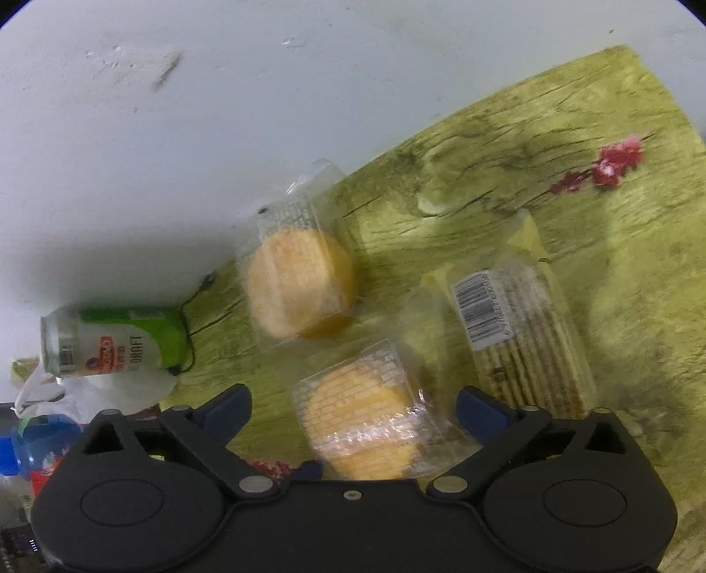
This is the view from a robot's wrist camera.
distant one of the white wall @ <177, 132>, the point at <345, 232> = The point at <345, 232>.
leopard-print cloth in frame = False.
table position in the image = <574, 154>
